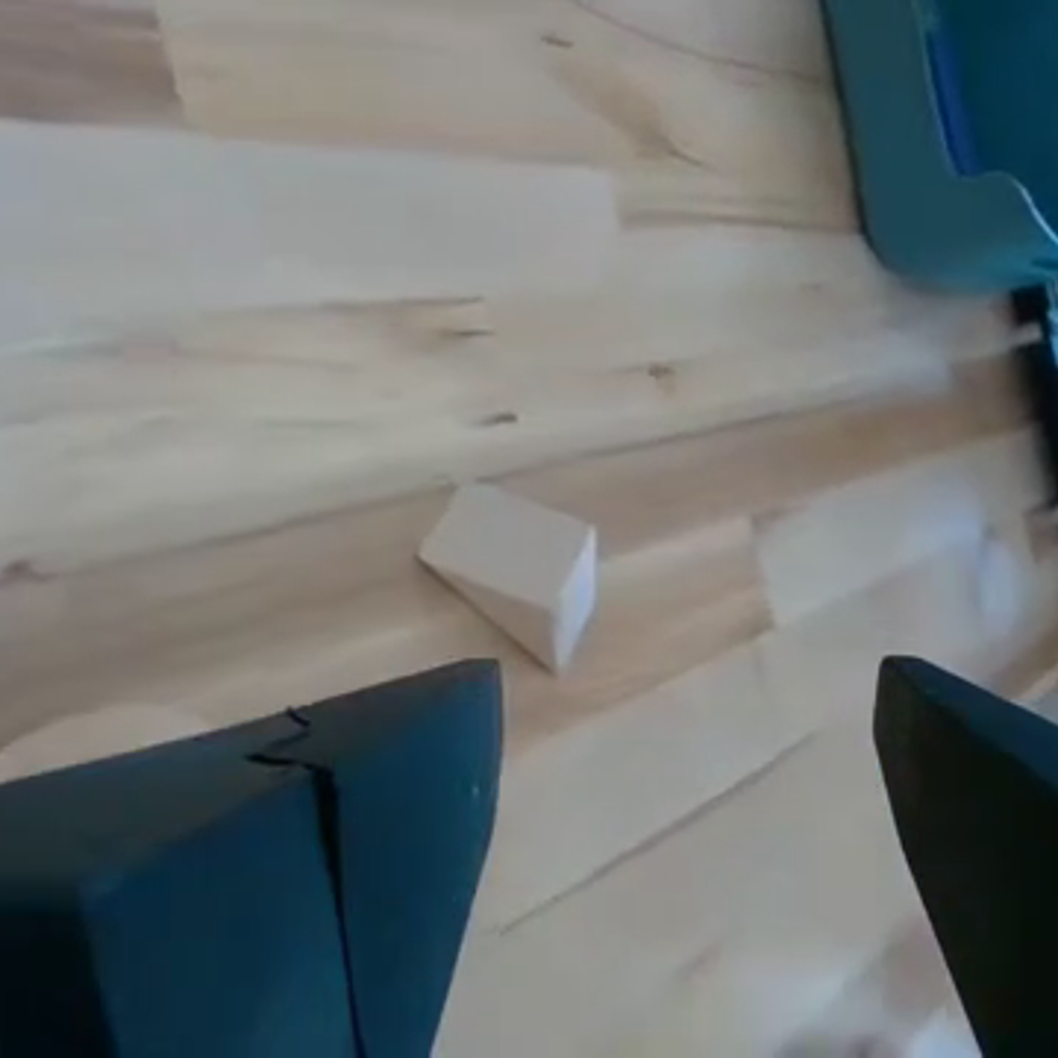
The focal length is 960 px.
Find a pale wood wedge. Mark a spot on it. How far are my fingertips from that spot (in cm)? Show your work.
Where the fingertips would meet: pixel (691, 705), depth ≈ 11.0 cm
Pale wood wedge: pixel (515, 568), depth ≈ 25.6 cm
Forward = object depth − fingertip depth = 25.6 − 11.0 = 14.6 cm
Right of the fingertips ≈ -3.4 cm
Down from the fingertips ≈ -1.1 cm
Total distance = √(forward² + right² + down²) = √(14.6² + (-3.4)² + (-1.1)²) = 15.0 cm
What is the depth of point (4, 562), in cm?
19.0
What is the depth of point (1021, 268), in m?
0.432
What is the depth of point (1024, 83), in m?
0.499
